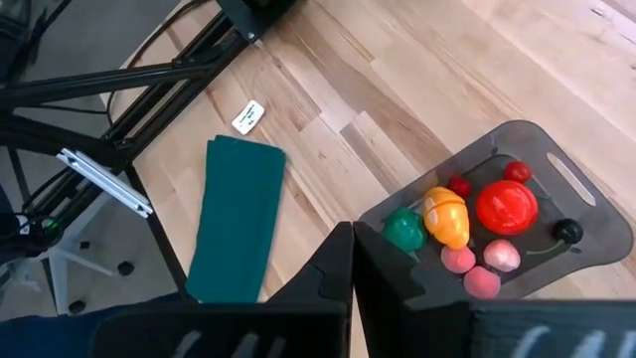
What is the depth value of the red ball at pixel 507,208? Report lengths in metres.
Roughly 0.310 metres from the viewpoint.
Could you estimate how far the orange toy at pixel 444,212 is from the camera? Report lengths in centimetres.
It's 32.2 centimetres away.
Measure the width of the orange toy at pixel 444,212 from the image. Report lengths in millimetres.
Probably around 43 millimetres.
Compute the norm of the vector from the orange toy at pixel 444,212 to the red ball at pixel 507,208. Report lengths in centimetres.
About 5.8 centimetres.
